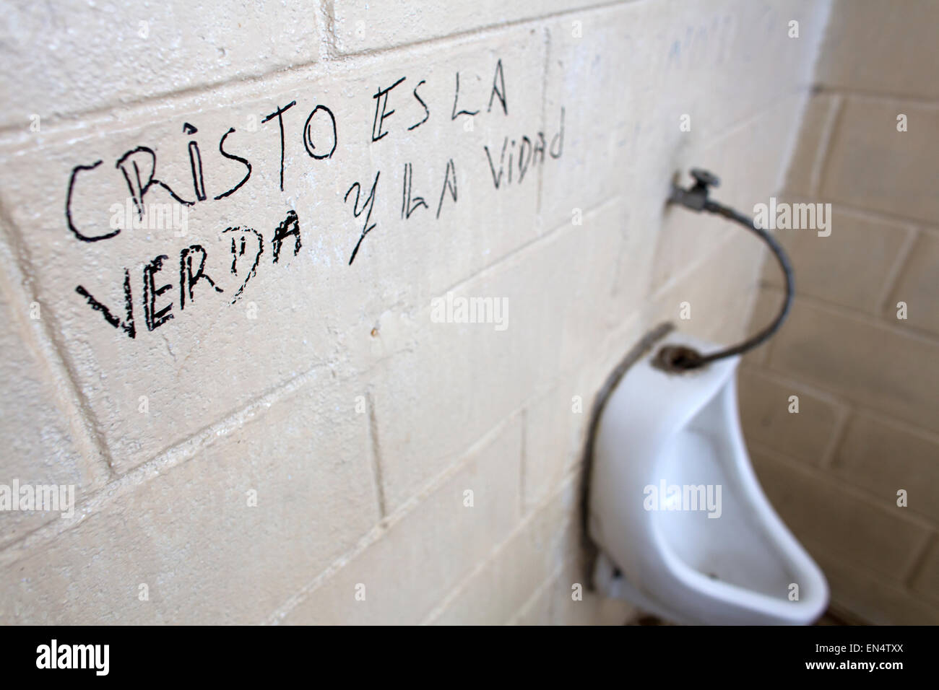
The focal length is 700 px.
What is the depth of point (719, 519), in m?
1.072
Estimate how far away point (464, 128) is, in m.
0.573
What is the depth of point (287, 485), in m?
0.563
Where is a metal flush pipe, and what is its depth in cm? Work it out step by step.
Position in the image: (711, 206)
Endpoints: (716, 175), (722, 358)
Size in pixels = √((722 − 716)² + (358 − 175)²) = 183 px
True size ≈ 23.2 cm
Depth = focal length × true size ÷ size in pixels = 700 × 23.2 ÷ 183 = 88.7 cm
